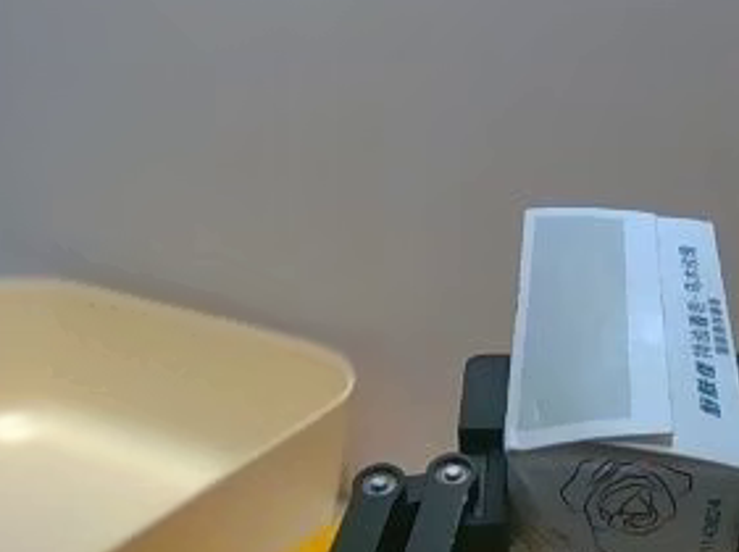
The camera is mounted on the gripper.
Let me know the depth of point (721, 174). In m, please.
Roughly 0.398 m from the viewpoint.
the depth at point (322, 1) in m?
Its depth is about 0.481 m.
Is point (17, 203) farther from the camera than point (35, 513)? (Y/N)
Y.
What's farther from the viewpoint: point (524, 548) or point (132, 322)?
Point (132, 322) is further away.
